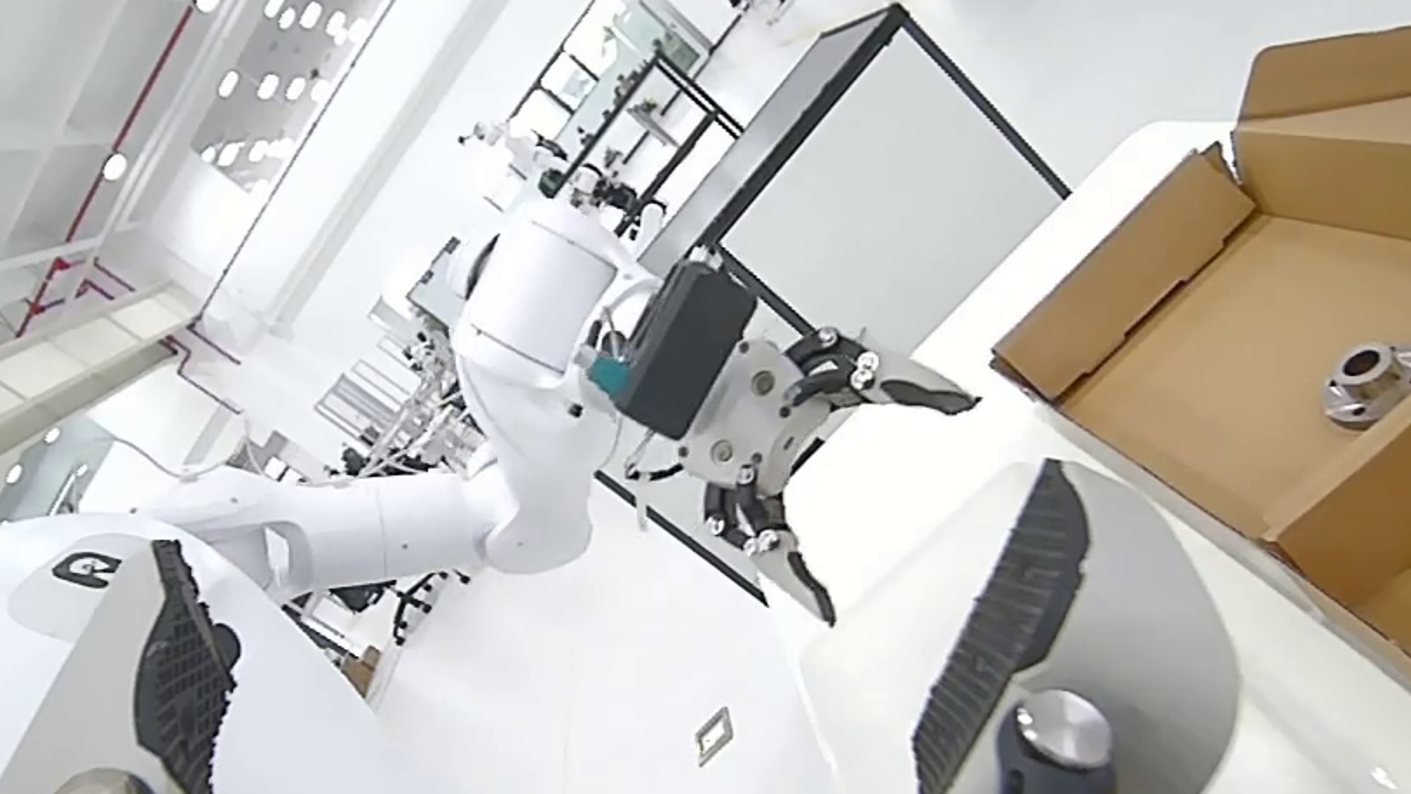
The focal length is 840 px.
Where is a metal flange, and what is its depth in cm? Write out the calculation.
Position in the image: (1377, 373)
Endpoints: (1327, 419), (1410, 345)
Size in the image = √((1410 - 1327)² + (419 - 345)²) = 111 px
Real size ≈ 5.9 cm
Distance = focal length · real size / size in the image = 840 · 5.9 / 111 = 44.6 cm
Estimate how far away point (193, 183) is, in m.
5.896
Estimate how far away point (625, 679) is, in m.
2.923
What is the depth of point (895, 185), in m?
1.071
